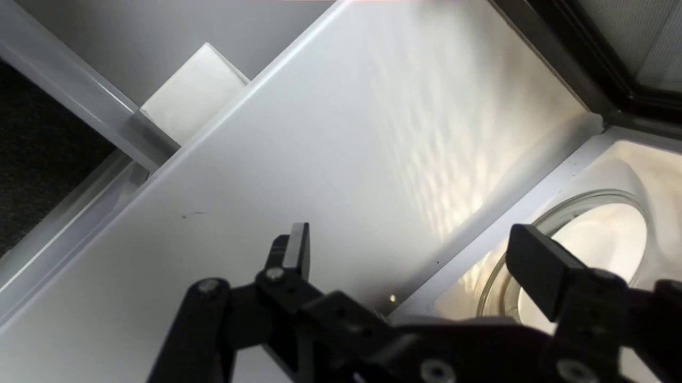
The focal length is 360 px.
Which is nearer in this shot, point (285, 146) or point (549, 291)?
point (549, 291)

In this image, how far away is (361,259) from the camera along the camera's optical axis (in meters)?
0.412

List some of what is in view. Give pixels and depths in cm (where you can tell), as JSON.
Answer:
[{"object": "pale round dish", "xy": [607, 236], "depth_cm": 44.8}, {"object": "white counter", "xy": [319, 159], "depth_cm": 34.6}, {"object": "glass turntable", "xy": [552, 217]}]

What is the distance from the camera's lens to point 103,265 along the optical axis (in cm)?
31.9

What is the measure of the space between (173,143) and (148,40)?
120 mm

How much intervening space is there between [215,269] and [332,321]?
297 millimetres

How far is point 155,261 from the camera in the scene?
333 mm

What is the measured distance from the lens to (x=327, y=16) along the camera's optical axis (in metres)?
0.301

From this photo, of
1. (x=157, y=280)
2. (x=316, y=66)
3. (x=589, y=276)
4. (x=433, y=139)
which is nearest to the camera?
(x=589, y=276)

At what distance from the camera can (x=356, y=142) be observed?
352 millimetres

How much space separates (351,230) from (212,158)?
0.162m

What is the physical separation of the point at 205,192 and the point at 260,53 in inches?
8.18

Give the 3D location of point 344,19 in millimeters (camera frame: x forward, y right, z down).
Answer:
(303, 8, -143)

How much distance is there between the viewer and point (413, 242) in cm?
42.8

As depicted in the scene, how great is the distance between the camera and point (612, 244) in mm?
455

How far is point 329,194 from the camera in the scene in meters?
0.365

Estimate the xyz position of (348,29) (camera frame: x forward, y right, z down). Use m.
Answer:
(0.307, 0.011, -0.136)

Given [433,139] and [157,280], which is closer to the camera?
[157,280]
